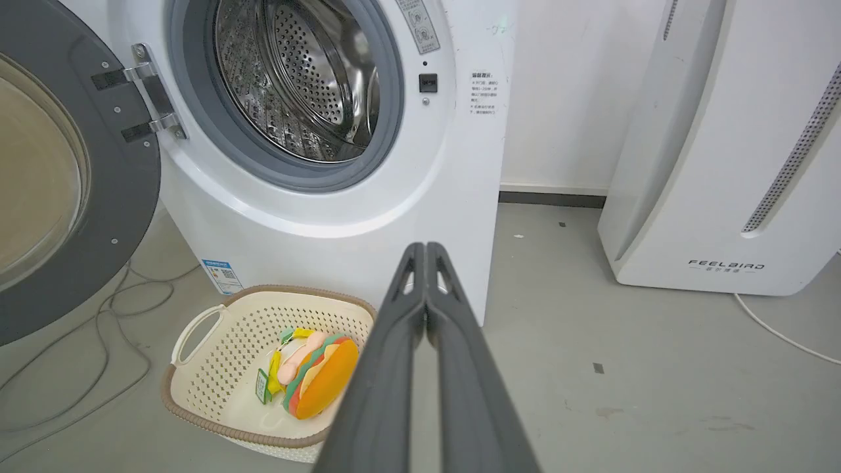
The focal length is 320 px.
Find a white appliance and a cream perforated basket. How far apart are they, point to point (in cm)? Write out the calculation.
White appliance: at (719, 224), depth: about 57.6 cm
Cream perforated basket: at (208, 395), depth: about 51.9 cm
Offset in the image plane: about 93.8 cm
Depth offset = 57.6 - 51.9 = 5.7 cm
Distance = sqrt(offset in the image plane^2 + depth offset^2) = sqrt(93.8^2 + 5.7^2) = 94.0 cm
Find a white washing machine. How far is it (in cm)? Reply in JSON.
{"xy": [307, 112], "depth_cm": 78.7}
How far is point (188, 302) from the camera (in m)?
0.785
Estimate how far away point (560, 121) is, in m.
0.847
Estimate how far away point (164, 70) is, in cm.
45.7
